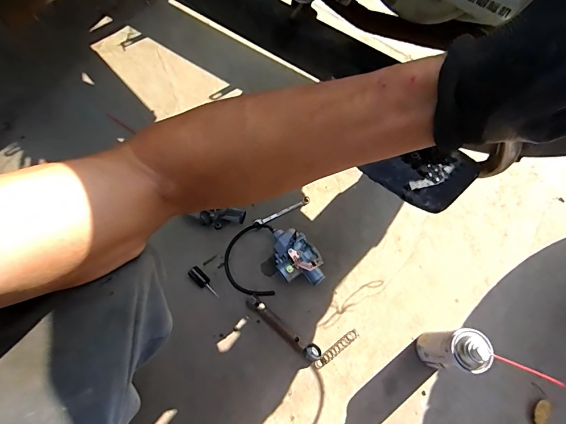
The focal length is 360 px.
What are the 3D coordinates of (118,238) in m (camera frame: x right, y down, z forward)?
(-0.125, 0.020, 0.273)

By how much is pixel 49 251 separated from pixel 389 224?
0.661 metres

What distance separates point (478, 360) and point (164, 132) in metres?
0.535

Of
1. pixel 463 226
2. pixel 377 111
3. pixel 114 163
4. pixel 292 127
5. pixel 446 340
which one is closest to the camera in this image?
pixel 377 111

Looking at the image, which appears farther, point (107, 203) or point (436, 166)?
point (436, 166)

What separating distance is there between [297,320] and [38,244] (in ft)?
1.769

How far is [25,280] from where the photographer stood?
228 mm

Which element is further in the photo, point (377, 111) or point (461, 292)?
point (461, 292)

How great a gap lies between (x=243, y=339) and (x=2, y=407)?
0.431 metres

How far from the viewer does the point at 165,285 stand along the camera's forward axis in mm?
712

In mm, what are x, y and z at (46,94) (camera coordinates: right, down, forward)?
(-593, -297, 906)

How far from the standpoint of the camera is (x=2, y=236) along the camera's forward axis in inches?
8.32

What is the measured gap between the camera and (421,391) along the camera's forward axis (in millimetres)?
668

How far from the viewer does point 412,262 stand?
0.746 metres

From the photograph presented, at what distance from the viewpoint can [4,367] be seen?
292 millimetres

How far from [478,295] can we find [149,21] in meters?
1.085

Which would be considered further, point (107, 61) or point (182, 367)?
point (107, 61)

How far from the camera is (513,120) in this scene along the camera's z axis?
195 millimetres

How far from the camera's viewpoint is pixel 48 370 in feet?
0.980

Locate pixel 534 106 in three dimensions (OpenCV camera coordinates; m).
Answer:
(0.128, -0.053, 0.183)

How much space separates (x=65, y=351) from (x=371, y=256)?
0.582 metres

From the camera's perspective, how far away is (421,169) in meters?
0.434

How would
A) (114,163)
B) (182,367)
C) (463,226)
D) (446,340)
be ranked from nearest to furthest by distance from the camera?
1. (114,163)
2. (446,340)
3. (182,367)
4. (463,226)
